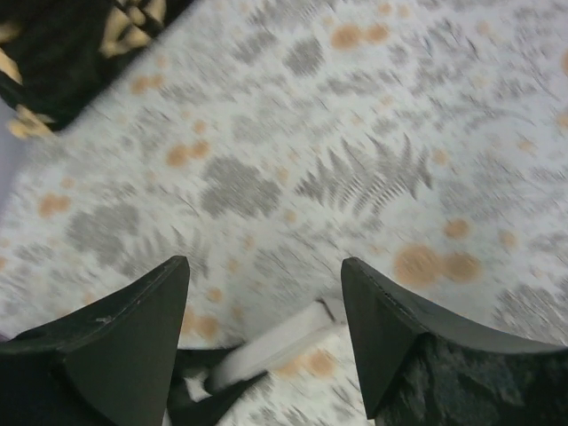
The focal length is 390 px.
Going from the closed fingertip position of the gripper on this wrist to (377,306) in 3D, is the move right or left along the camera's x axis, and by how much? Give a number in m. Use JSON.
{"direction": "right", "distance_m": 0.032}

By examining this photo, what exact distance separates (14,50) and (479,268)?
0.71 meters

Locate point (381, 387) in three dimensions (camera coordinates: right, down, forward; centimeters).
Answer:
(2.5, 4.5, 9.9)

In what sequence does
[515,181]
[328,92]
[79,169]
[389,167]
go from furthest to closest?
[79,169] → [328,92] → [389,167] → [515,181]

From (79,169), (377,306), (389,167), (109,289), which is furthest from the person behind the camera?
(79,169)

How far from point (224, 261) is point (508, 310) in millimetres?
311

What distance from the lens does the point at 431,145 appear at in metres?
0.43

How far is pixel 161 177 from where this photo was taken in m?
0.57

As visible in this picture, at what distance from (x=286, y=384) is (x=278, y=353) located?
95 millimetres

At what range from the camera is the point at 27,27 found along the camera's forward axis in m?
0.56

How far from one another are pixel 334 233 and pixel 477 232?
0.14m

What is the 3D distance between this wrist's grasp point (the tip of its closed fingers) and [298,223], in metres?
0.31

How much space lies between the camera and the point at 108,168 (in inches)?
24.32

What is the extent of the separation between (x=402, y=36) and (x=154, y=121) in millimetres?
381

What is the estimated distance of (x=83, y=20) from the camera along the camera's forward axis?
0.58 meters

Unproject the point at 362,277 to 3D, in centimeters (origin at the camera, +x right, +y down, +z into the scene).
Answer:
(2.4, 2.0, 11.8)

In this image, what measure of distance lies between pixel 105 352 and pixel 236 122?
49.5 cm

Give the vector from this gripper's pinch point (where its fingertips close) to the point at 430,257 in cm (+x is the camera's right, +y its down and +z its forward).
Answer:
(15.7, 2.6, 24.7)

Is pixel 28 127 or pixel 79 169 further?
pixel 28 127

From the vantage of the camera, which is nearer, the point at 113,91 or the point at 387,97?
the point at 387,97

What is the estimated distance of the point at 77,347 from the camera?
0.06 metres

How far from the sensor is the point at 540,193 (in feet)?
1.23

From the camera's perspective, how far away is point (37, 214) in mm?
656

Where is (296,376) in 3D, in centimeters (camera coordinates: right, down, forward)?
(1.3, 17.6, 41.1)

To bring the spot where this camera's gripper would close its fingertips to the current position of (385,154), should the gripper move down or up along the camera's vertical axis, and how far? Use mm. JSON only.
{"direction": "up", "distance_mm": 86}

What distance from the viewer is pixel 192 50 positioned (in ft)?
2.04
